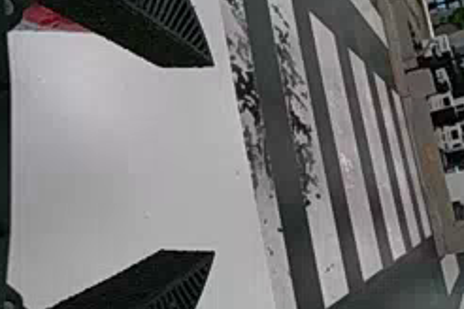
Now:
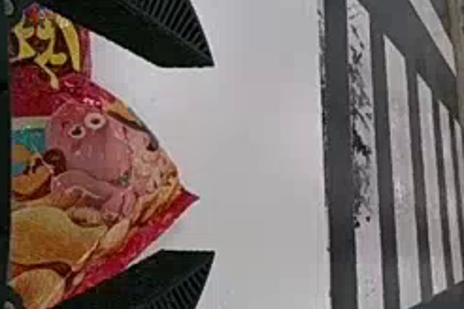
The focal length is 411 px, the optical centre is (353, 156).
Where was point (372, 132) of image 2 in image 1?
[310, 111]
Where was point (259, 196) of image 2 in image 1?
[173, 166]
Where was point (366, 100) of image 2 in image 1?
[299, 79]
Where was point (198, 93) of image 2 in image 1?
[87, 65]
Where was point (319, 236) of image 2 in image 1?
[248, 201]
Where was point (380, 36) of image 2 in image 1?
[305, 14]
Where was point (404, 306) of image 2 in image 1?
[366, 275]
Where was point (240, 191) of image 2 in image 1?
[151, 161]
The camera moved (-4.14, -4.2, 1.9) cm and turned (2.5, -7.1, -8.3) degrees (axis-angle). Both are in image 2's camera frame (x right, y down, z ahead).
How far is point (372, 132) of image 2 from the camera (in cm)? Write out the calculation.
In image 1: (310, 111)
Lens distortion: small
Without the rotation = (310, 111) rotated by (-2.5, 7.1, 8.3) degrees = (367, 127)
Disparity in x = 367 - 372 = -5 px, too small to triangulate
Depth by eye ≈ 292.9 cm
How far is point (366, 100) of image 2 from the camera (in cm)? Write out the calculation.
In image 1: (299, 79)
Lens distortion: small
Without the rotation = (299, 79) rotated by (-2.5, 7.1, 8.3) degrees = (360, 95)
Disparity in x = 360 - 366 = -6 px, too small to triangulate
Depth by eye ≈ 292.9 cm
